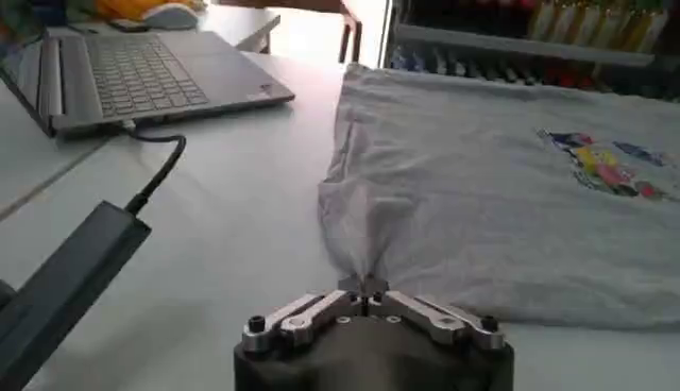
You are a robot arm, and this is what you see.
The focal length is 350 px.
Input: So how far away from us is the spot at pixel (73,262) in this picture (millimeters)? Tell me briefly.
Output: Its depth is about 158 millimetres.
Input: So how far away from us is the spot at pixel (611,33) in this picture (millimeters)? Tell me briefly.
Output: Its depth is about 1184 millimetres.
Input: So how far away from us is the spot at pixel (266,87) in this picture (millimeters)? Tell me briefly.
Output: Its depth is about 451 millimetres.
